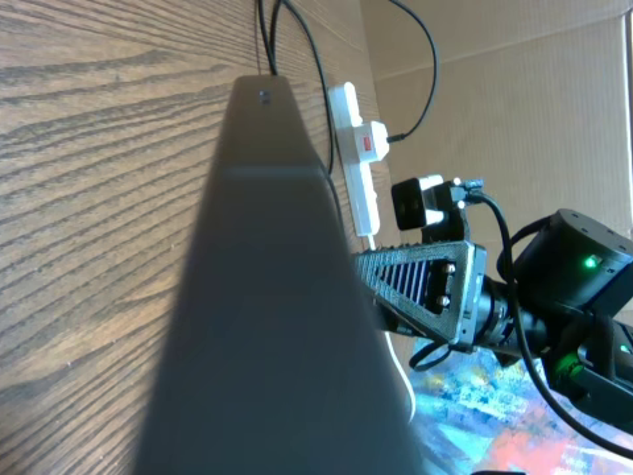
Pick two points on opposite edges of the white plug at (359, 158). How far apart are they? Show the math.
True span ≈ 5.7 cm
Endpoints: (341, 162), (385, 153)
Apparent span = √((385 − 341)² + (162 − 153)²) = 45 px
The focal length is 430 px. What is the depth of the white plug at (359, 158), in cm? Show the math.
Distance from the camera = focal length × true span ÷ apparent span = 430 × 5.7 ÷ 45 = 54.5 cm
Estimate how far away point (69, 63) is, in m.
0.183
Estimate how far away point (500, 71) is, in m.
0.809
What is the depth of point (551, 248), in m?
0.308
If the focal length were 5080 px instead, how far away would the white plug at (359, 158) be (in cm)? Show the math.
Distance from the camera = focal length × true span ÷ apparent span = 5080 × 5.7 ÷ 45 = 643.5 cm
